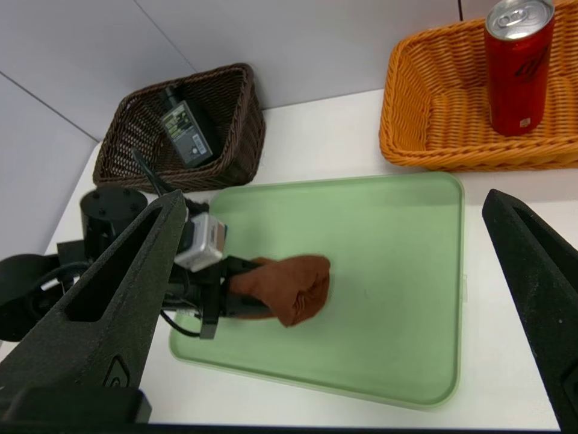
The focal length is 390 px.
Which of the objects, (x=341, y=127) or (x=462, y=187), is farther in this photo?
(x=341, y=127)

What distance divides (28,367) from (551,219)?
1.537 feet

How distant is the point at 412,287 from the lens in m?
0.438

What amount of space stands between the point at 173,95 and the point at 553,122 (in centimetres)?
54.5

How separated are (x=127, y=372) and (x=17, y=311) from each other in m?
0.329

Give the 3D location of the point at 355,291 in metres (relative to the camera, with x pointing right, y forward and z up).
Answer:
(0.080, 0.466, -0.089)

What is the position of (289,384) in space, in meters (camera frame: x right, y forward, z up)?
(0.002, 0.452, -0.195)

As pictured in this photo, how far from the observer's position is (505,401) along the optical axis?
0.351 m

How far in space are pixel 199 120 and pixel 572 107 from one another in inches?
20.22

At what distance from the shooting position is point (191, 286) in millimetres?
393

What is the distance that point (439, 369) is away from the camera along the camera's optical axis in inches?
15.27

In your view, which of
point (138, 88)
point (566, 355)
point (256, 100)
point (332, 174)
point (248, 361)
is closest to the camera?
point (566, 355)

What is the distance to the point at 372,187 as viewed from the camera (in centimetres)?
52.3

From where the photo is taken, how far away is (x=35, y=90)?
0.782 m

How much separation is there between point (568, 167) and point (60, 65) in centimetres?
79.5

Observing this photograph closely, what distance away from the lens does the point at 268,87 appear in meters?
0.649

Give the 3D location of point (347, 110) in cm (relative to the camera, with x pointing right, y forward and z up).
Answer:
(9.3, 61.0, 16.7)

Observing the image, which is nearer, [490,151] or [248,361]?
[490,151]

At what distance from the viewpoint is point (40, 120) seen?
0.815 m

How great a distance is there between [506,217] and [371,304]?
1.198ft

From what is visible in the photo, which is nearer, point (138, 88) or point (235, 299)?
point (235, 299)

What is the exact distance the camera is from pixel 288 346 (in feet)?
1.555

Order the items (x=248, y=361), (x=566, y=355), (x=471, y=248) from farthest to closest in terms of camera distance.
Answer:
(x=248, y=361)
(x=471, y=248)
(x=566, y=355)
